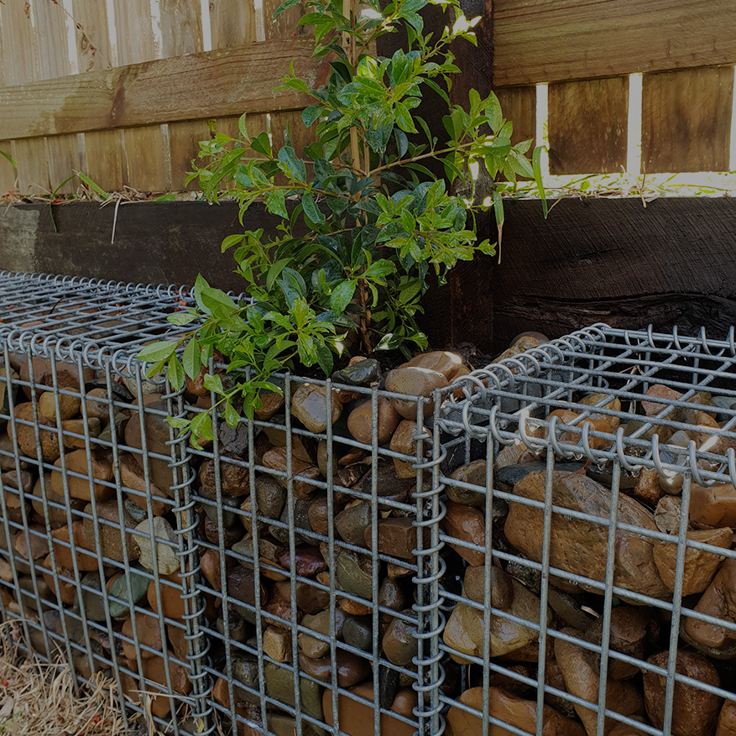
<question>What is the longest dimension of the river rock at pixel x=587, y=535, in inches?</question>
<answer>Around 7.1 in.</answer>
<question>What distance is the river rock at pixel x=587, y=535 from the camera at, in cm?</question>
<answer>Around 119.5 cm.</answer>
